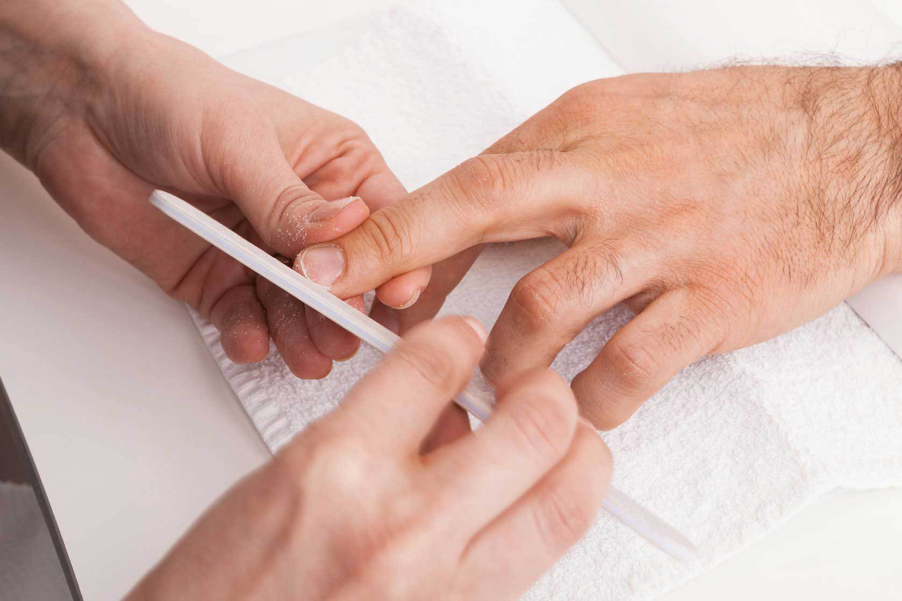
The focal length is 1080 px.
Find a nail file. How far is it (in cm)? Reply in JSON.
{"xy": [384, 344], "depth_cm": 28.1}
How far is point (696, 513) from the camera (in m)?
0.332
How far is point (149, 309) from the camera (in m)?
0.370
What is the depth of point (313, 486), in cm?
22.6
